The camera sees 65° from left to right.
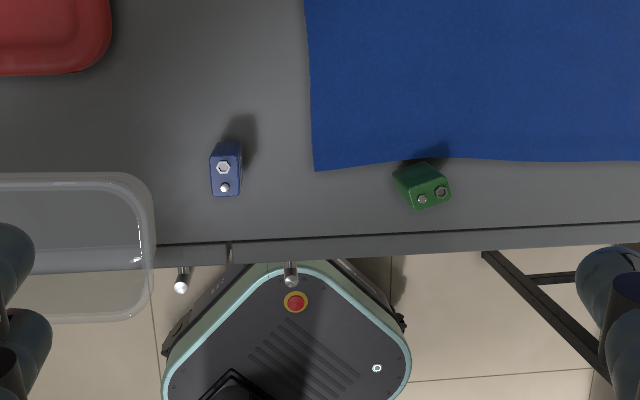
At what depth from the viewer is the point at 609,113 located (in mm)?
362

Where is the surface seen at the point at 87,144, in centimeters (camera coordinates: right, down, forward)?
(-15.5, -3.7, 33.6)

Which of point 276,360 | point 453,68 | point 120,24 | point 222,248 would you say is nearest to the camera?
point 120,24

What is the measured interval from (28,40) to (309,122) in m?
0.175

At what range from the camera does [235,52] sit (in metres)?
0.328

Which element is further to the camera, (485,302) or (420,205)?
(485,302)

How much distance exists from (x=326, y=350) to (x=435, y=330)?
1.405ft

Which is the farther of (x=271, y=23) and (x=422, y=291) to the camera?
(x=422, y=291)

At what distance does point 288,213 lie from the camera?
0.364 meters

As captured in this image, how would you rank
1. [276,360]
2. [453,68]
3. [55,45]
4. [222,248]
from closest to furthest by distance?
[55,45], [453,68], [222,248], [276,360]

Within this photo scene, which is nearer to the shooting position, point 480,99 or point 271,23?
point 271,23

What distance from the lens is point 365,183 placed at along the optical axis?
1.193 feet

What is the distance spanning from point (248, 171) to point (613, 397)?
1.565 meters

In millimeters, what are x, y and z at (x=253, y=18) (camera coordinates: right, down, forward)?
(-43, -116, 323)

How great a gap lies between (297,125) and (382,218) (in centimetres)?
9.3

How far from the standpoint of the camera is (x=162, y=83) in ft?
1.080

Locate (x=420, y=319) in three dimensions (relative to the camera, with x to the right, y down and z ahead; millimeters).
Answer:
(265, 315, 1332)

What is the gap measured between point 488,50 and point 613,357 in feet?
0.930

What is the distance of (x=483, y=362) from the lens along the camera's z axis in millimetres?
1393

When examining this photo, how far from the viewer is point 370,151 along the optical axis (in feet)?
1.153

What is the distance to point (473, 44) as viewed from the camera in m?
0.338

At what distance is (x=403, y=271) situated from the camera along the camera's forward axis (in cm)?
128.5

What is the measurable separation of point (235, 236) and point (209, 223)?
0.021 metres
